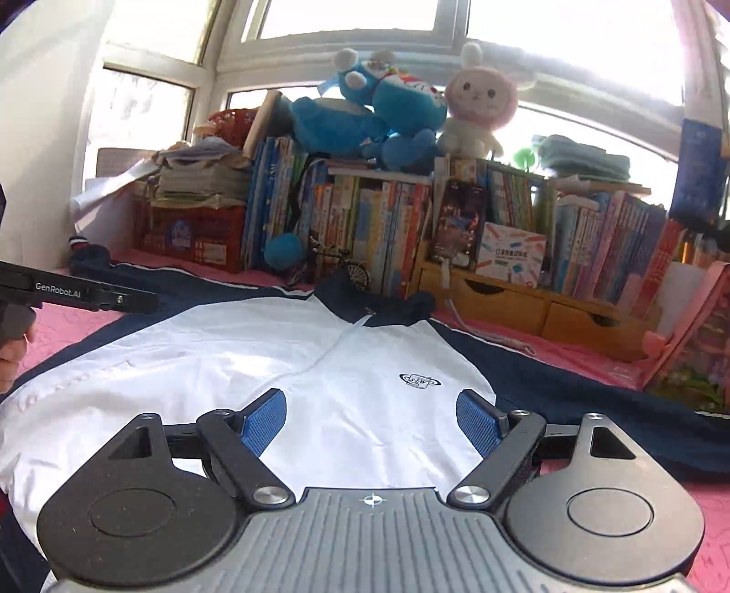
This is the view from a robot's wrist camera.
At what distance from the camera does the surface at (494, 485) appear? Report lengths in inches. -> ~2.3 in
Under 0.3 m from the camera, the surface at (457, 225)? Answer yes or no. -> no
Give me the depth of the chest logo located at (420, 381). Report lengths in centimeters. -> ~36.7 cm
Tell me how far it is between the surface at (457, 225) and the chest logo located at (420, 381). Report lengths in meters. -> ~0.349 m
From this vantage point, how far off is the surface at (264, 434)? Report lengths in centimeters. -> ~10.6 cm
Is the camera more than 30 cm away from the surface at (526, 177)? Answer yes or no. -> yes
